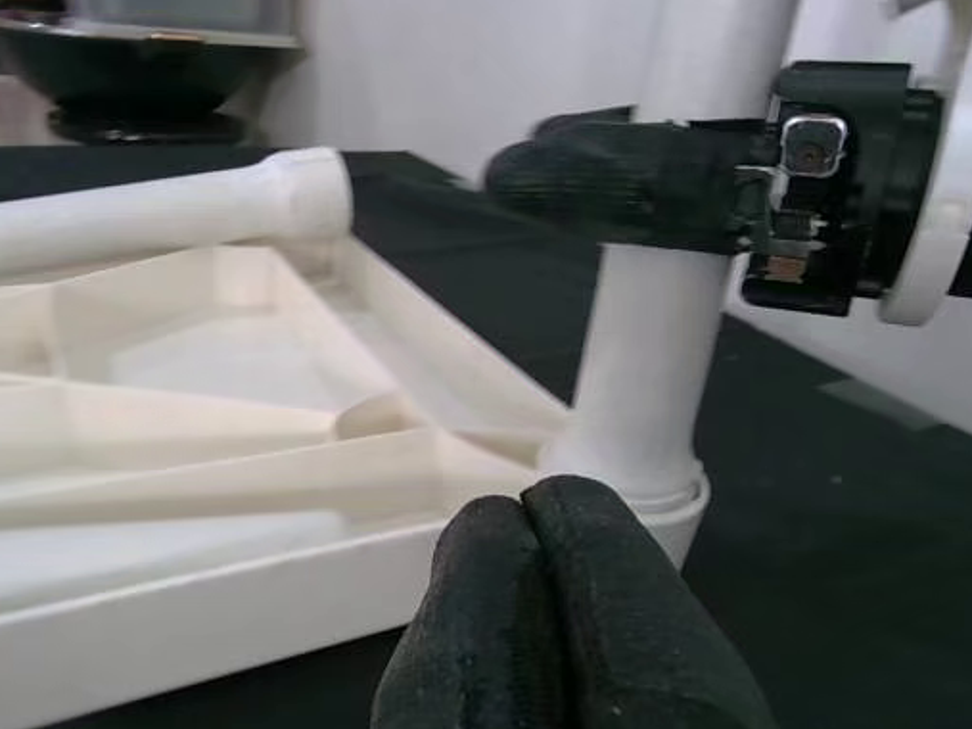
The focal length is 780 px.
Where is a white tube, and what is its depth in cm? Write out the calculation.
Position in the image: (292, 194)
Opposite edges: (99, 189), (108, 260)
Apparent size = sqrt((108 - 99)^2 + (260 - 189)^2) = 72 px
True size: about 3.3 cm
Distance = focal length * true size / apparent size = 780 * 3.3 / 72 = 35.8 cm
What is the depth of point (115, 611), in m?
0.187
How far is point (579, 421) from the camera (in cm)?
25.6
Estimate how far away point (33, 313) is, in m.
0.329
